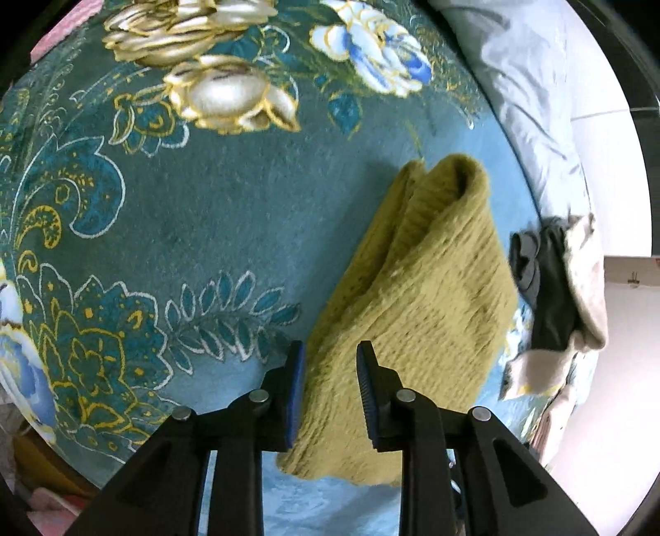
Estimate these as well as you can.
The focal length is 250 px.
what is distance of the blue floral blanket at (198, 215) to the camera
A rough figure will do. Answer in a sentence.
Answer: The distance from the camera to the blue floral blanket at (198, 215) is 6 inches.
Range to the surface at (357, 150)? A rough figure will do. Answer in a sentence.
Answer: The estimated depth of the surface at (357, 150) from the camera is 9 inches.
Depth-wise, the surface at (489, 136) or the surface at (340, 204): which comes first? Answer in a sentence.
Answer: Between the surface at (489, 136) and the surface at (340, 204), the one more in the foreground is the surface at (340, 204).
